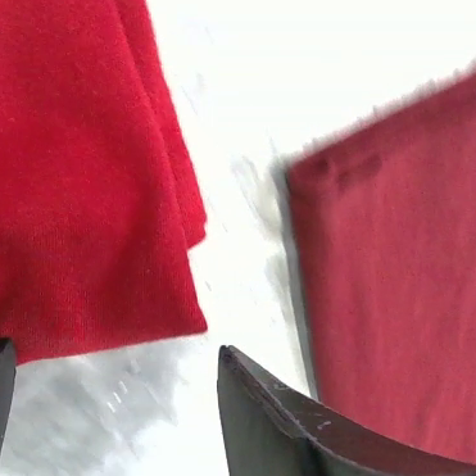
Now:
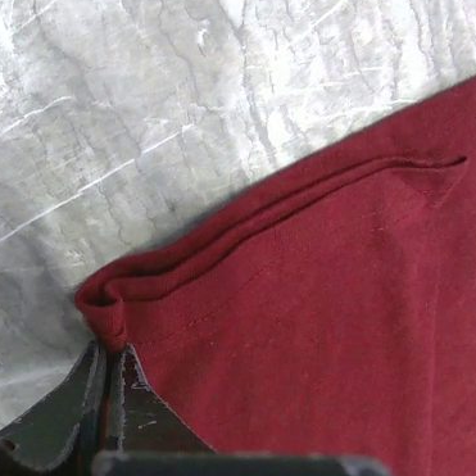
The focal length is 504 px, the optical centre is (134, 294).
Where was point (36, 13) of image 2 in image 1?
out of view
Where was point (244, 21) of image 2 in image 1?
out of view
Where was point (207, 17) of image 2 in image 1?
out of view
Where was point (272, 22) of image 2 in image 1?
out of view
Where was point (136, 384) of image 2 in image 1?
on the gripper
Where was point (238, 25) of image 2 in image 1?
out of view
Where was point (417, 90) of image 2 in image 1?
out of view
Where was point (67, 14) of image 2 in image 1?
out of view
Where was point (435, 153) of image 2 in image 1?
out of view
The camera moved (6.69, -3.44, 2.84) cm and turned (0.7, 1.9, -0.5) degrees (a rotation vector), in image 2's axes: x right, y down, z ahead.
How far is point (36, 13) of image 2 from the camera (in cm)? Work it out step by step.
Same point in image 1: out of view, so can't triangulate
Estimated depth ≈ 11.5 cm
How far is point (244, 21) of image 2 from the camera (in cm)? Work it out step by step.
Same point in image 1: out of view, so can't triangulate
Estimated depth ≈ 13.3 cm
